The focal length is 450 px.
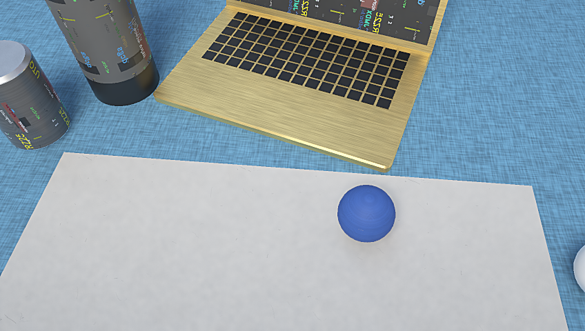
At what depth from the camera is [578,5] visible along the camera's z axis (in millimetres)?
685

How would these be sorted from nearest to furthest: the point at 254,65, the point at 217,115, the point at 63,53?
the point at 217,115, the point at 254,65, the point at 63,53

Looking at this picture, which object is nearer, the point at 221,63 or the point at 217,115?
the point at 217,115

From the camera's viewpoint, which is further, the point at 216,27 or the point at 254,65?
the point at 216,27

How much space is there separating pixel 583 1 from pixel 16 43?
0.786 metres

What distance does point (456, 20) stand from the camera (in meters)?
0.670

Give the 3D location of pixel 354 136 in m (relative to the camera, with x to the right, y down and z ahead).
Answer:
(0.073, -0.034, 0.526)

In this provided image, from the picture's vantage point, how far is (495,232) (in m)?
0.458

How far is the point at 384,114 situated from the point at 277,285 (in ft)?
0.809

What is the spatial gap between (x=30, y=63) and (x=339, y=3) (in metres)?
0.392

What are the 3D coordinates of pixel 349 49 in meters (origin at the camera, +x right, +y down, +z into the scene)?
(0.078, -0.159, 0.615)

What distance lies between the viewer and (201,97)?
56.8 centimetres

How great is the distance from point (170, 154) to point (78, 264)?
6.12 inches

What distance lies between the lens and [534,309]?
1.349ft

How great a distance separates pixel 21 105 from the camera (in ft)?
1.581

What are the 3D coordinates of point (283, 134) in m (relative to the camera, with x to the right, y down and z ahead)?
(-0.010, -0.037, 0.530)

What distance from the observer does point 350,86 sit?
0.575m

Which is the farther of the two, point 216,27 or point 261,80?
point 216,27

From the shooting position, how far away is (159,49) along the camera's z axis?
2.112 ft

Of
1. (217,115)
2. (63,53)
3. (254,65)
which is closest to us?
(217,115)

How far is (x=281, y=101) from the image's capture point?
561 millimetres

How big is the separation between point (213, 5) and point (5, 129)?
35.2cm

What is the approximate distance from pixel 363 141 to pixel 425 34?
0.632 feet
